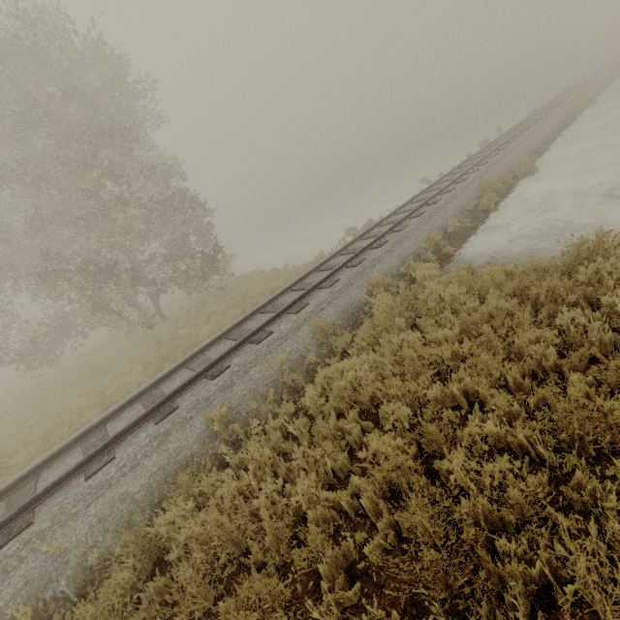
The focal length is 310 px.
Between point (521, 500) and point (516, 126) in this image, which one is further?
point (516, 126)

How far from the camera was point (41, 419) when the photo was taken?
12.1 metres

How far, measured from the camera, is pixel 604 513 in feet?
8.65

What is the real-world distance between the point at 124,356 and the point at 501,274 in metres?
15.7

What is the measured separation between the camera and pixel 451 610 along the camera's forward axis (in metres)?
2.61

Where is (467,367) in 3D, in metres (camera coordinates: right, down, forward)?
(2.41, 0.88, 4.75)

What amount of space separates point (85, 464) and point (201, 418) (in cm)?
236

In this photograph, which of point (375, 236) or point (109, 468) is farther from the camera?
point (375, 236)

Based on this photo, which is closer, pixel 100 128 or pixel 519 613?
pixel 519 613

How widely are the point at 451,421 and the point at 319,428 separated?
1.98 meters

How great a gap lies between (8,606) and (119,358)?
12202 millimetres

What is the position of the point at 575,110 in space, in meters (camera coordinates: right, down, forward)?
(18.00, -13.48, 20.98)

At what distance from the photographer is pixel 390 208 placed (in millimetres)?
23250

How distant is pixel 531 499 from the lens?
105 inches

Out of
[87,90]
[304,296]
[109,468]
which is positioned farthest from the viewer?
[87,90]

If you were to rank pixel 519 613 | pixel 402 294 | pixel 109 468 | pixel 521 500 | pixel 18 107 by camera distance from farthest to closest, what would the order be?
1. pixel 18 107
2. pixel 402 294
3. pixel 109 468
4. pixel 521 500
5. pixel 519 613

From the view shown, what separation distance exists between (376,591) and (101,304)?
45.1 feet

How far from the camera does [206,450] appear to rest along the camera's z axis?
5375mm

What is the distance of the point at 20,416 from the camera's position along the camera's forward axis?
1249 centimetres

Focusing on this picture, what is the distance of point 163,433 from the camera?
6.11 meters

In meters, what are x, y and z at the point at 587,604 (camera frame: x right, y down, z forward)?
(2.08, 2.20, 2.32)
